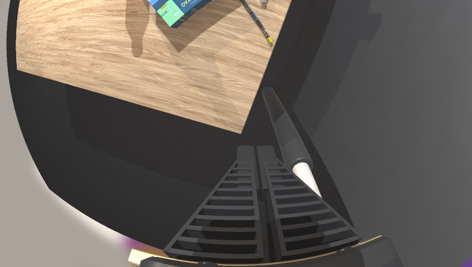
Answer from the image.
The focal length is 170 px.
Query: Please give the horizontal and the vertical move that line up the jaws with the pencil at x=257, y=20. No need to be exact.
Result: right: 3 centimetres and up: 12 centimetres
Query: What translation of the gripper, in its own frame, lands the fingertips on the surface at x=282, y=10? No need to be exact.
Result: right: 9 centimetres, up: 15 centimetres and forward: 32 centimetres
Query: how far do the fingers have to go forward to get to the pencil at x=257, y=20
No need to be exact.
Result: about 31 centimetres
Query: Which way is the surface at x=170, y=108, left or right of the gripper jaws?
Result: left
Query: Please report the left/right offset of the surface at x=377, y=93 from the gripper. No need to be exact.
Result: right: 36 centimetres
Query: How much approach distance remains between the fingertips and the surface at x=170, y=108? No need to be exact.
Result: about 32 centimetres
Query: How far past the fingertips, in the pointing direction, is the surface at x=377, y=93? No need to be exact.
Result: about 26 centimetres
